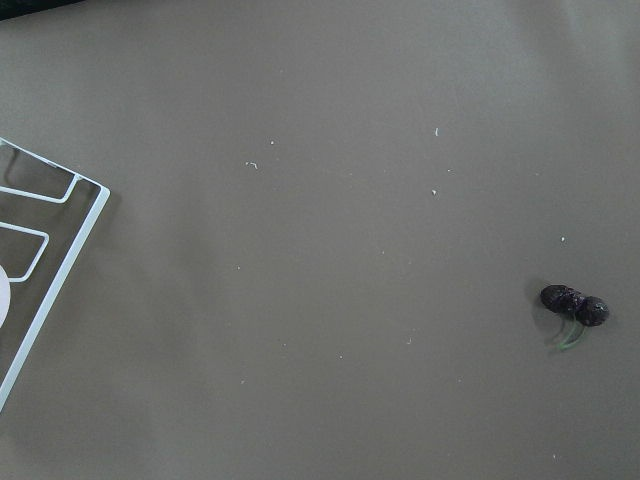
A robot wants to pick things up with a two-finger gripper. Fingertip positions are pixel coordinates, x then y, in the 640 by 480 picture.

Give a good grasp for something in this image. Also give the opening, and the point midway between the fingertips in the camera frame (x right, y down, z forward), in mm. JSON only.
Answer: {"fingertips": [[561, 330], [577, 280]], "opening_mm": 44, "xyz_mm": [208, 52, 388]}

